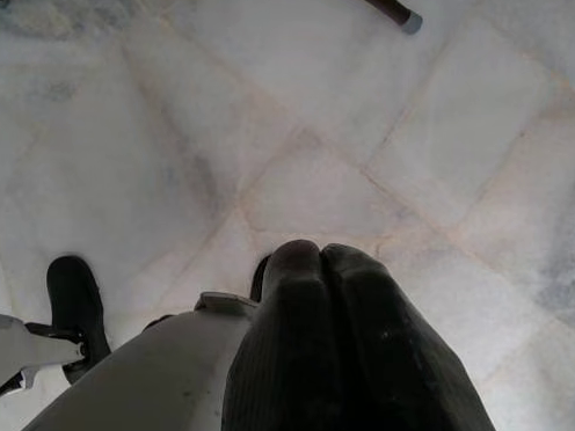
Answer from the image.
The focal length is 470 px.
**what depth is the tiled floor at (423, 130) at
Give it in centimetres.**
64.6 cm, roughly.

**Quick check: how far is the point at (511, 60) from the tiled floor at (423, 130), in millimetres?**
Straight line: 151 mm.

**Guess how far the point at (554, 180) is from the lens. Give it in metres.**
That's 0.631 m.

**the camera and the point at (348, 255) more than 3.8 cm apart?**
Yes.

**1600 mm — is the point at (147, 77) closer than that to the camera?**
Yes.

